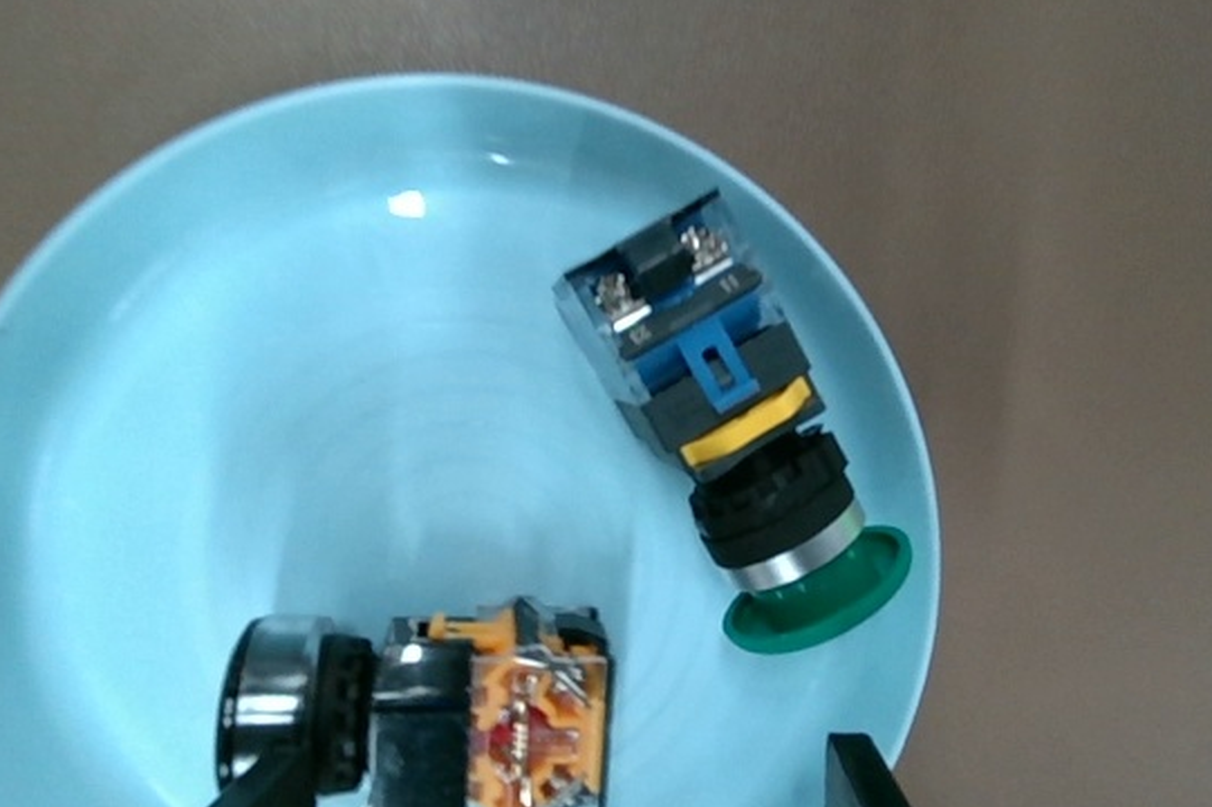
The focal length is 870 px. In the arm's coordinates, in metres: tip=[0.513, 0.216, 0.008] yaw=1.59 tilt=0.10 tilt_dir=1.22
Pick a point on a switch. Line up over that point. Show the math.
Switch: pixel (502, 722)
Spot straight below the gripper: (575, 757)
Gap right in the image ~ -0.013 m
Gap up in the image ~ 0.010 m
Image right, in the arm's axes = (cos(yaw), sin(yaw)) = (cos(1.59), sin(1.59)) = (-0.019, 1.000)
Image up, in the arm's axes = (-sin(yaw), cos(yaw)) = (-1.000, -0.019)
Move = gap right * image right + gap up * image up = -0.013 * (-0.019, 1.000) + 0.010 * (-1.000, -0.019) = (-0.010, -0.013) m
Goal = tip + move = (0.513, 0.216) + (-0.010, -0.013) = (0.503, 0.203) m
Distance to move = sqrt((-0.010)**2 + (-0.013)**2) = 0.016 m
Lined up to begin with (within 0.02 m)? 0.016 < 0.02, so yes
